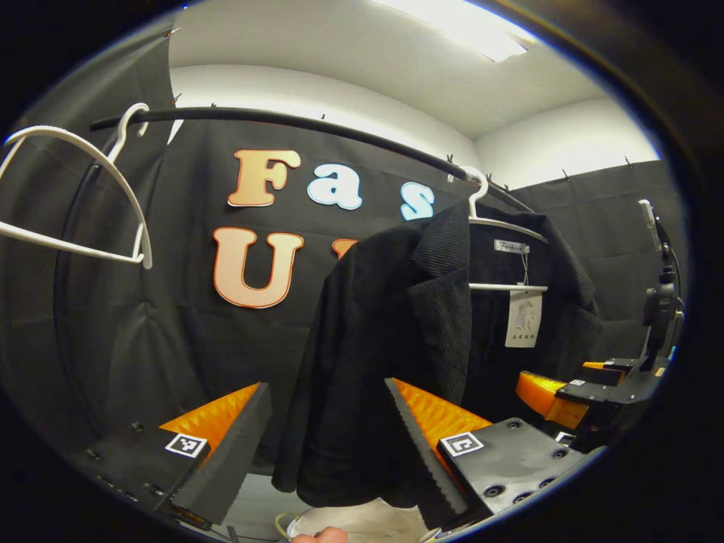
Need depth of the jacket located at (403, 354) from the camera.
About 11.1 in.

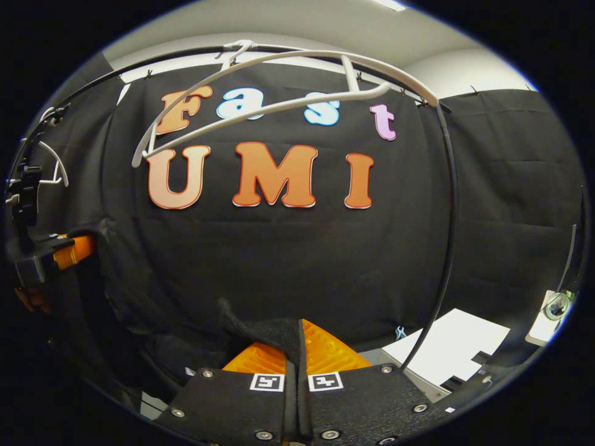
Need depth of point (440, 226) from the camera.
About 44.0 in.

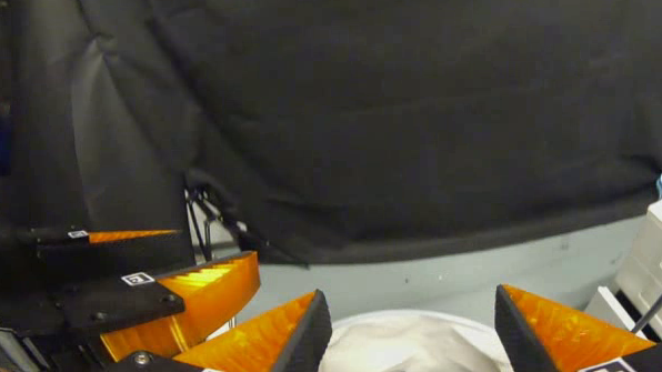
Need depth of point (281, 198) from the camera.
About 42.2 in.

